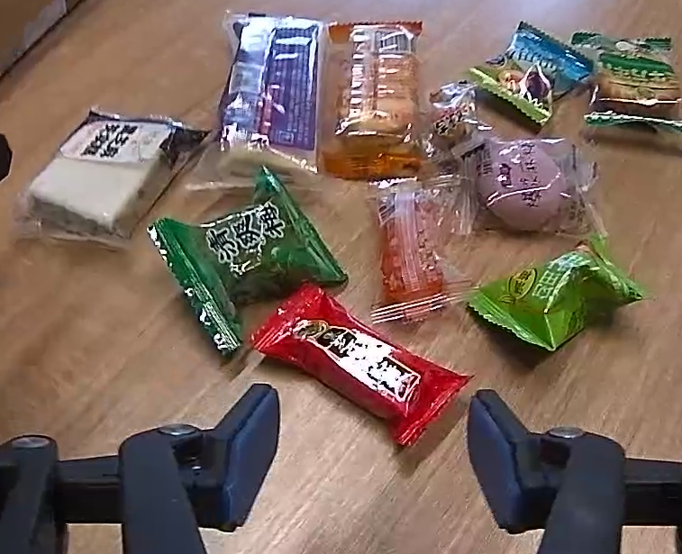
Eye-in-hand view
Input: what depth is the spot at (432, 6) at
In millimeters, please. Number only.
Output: 394
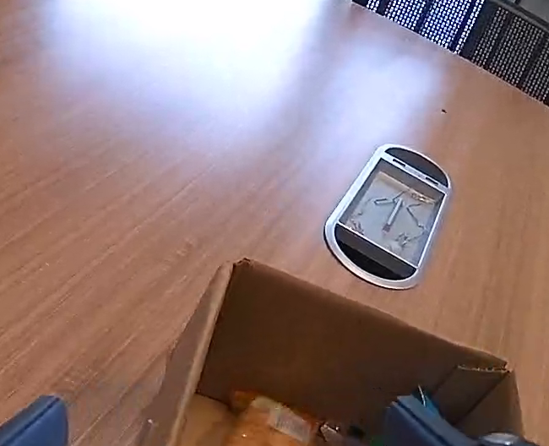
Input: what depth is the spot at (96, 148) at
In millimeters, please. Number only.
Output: 495
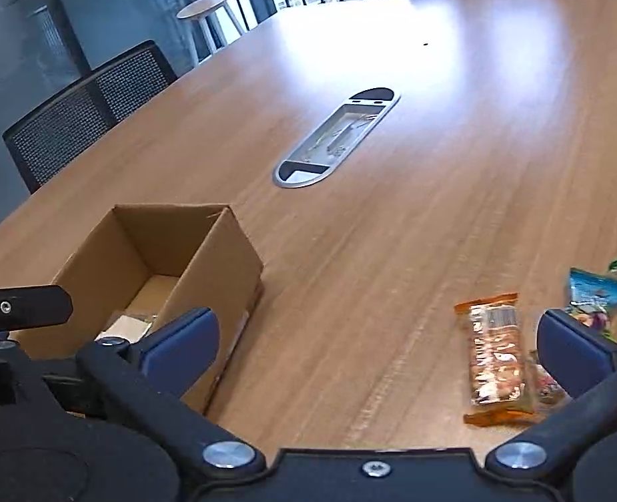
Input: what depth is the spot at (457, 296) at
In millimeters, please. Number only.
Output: 403
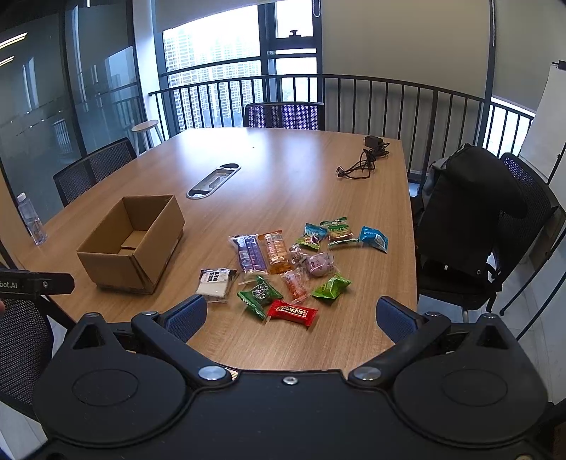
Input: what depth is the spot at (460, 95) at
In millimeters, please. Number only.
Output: 1362
